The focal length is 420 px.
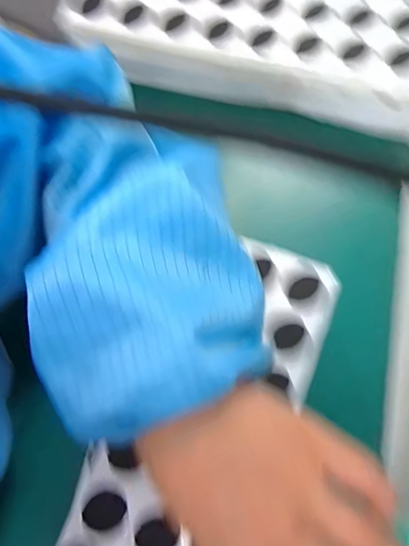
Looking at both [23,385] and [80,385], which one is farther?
[23,385]

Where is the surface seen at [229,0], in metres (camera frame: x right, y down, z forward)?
(0.021, -0.235, 0.343)

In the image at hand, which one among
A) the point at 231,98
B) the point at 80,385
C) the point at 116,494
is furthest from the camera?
the point at 231,98

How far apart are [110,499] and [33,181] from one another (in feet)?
0.700

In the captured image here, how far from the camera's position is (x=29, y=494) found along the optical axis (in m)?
0.329

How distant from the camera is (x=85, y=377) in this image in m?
0.168

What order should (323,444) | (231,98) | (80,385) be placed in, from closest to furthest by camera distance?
1. (80,385)
2. (323,444)
3. (231,98)

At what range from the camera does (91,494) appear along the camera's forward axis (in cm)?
29.8

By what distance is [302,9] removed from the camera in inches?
13.42

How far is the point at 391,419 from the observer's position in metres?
0.308

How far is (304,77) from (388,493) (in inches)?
11.65

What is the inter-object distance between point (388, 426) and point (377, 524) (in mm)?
130

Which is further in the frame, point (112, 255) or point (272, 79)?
point (272, 79)

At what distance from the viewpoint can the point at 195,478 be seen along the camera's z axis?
0.610ft

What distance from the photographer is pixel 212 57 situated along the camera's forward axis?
13.38 inches

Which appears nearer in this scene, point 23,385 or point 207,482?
point 207,482

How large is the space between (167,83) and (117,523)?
0.350 metres

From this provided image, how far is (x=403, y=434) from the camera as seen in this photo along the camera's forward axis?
302mm

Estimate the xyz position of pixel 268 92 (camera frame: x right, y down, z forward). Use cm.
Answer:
(5.6, -16.0, 35.8)

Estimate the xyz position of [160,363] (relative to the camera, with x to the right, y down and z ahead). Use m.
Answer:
(-0.017, 0.034, 0.167)

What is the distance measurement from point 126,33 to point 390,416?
1.190 ft

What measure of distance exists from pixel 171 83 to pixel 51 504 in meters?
0.357

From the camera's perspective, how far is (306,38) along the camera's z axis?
335 mm
